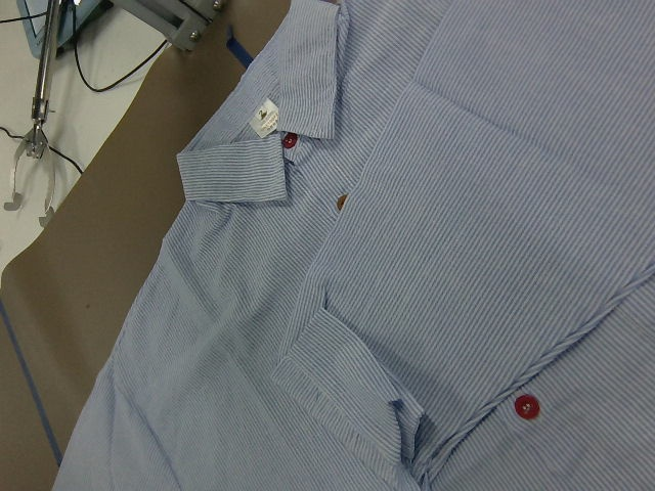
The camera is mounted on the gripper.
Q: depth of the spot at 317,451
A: Approximately 322 mm.
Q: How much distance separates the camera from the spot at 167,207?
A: Approximately 425 mm.
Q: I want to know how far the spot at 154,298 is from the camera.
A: Approximately 420 mm.
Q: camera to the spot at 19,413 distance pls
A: Approximately 502 mm.
